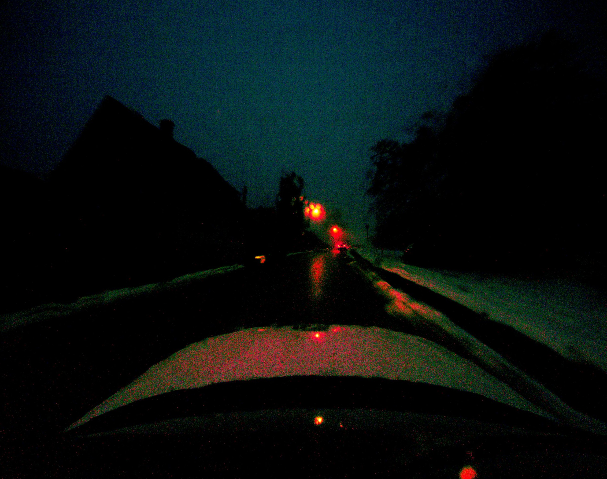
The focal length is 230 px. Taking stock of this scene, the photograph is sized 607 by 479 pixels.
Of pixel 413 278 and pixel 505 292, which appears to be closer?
pixel 505 292

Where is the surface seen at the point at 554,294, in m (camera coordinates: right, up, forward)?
(5.73, -1.28, 5.28)

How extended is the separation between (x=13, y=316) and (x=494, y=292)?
32.6 feet

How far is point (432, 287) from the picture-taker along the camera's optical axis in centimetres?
626

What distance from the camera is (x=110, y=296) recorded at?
614 cm

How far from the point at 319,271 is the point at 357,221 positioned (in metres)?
7.39

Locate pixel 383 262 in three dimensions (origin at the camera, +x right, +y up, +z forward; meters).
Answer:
(4.23, -1.33, 12.72)

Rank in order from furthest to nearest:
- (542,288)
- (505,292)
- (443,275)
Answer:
(443,275) > (542,288) > (505,292)

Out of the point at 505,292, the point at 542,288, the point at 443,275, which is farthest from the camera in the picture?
the point at 443,275

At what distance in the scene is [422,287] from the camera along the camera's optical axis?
21.0 feet

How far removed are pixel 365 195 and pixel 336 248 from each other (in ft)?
113

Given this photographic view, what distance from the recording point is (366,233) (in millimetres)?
17012

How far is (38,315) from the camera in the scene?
4.60 m

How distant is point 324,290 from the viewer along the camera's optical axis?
701cm

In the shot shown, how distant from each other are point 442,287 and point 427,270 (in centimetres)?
335

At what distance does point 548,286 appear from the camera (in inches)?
242

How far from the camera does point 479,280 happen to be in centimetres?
674

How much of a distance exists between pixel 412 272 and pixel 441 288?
270 centimetres

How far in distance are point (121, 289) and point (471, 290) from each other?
9577 mm

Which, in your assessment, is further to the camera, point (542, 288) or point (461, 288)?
point (542, 288)

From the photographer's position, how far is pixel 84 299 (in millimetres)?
5653

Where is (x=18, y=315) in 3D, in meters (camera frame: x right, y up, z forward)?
(-5.65, -1.50, 4.43)
